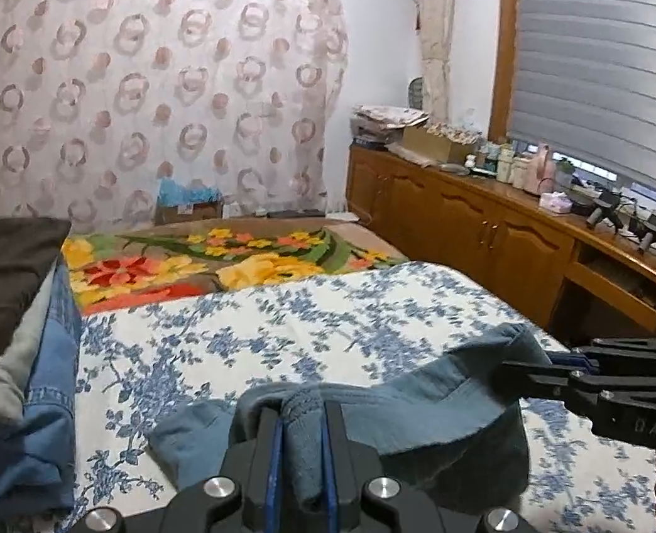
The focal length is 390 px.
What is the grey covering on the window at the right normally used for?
It is normally used to block out light and give privacy.
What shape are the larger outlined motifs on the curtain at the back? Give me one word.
Round
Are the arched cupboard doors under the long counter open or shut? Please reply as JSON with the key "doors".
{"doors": "shut"}
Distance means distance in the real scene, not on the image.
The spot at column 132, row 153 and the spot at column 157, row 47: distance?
Just about 0.58m.
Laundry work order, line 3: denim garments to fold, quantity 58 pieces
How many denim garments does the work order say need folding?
The work order lists 58 pieces to fold.
